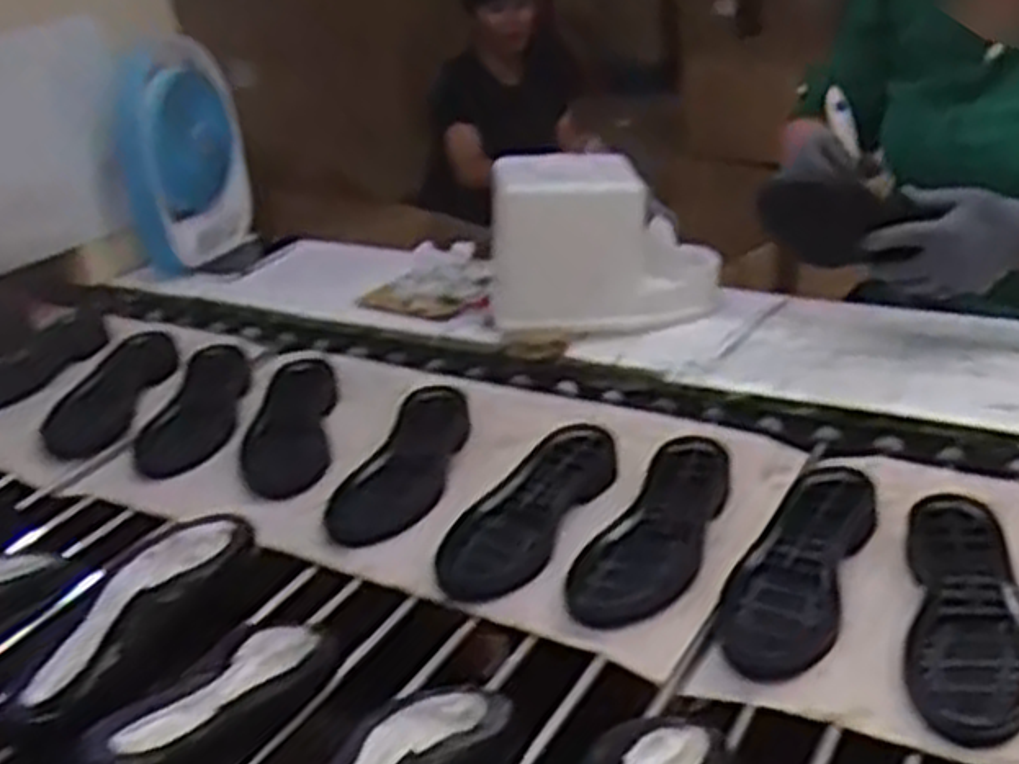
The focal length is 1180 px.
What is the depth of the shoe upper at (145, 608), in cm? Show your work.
Edges: (228, 515), (35, 725)
Real span ~ 22.1 cm
Span in pixels = sqrt((228 - 35)**2 + (725 - 515)**2) = 285 px
Depth = focal length * real span / span in pixels = 1180 * 22.1 / 285 = 91.5 cm
